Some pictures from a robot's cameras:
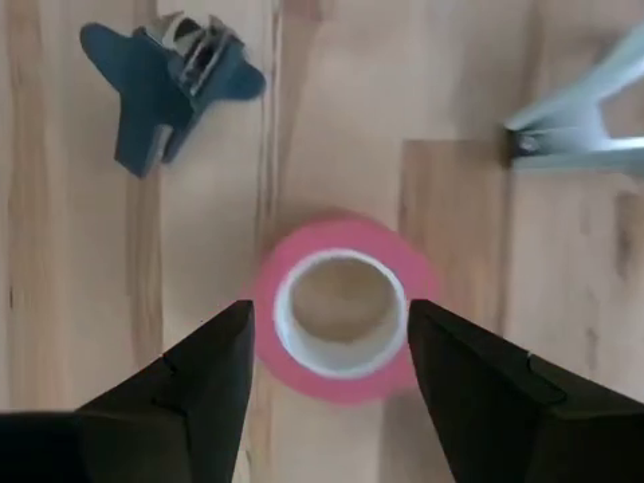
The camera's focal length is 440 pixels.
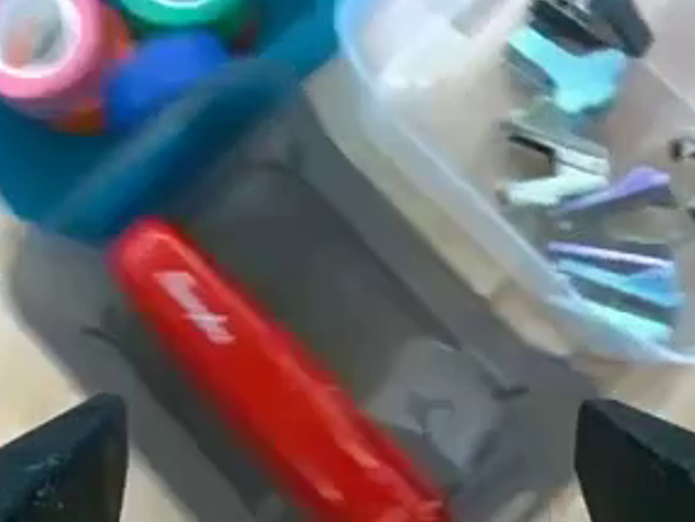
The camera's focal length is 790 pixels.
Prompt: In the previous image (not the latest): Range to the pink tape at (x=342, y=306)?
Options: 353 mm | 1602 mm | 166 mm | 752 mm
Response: 166 mm

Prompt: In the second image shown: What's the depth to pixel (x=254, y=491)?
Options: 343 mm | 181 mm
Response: 343 mm

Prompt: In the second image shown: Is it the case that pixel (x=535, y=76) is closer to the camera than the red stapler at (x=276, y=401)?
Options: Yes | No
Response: No

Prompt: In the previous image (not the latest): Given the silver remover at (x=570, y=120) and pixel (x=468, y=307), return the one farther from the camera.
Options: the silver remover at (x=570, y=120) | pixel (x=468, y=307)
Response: pixel (x=468, y=307)

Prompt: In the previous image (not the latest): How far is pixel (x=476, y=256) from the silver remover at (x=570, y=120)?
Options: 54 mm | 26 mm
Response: 54 mm

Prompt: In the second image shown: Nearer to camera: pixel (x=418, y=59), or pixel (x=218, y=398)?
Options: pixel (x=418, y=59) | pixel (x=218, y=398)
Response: pixel (x=218, y=398)

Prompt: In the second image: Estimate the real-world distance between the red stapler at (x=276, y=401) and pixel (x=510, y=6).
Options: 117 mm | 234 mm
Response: 234 mm

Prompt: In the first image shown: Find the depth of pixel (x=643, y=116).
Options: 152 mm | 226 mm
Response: 152 mm

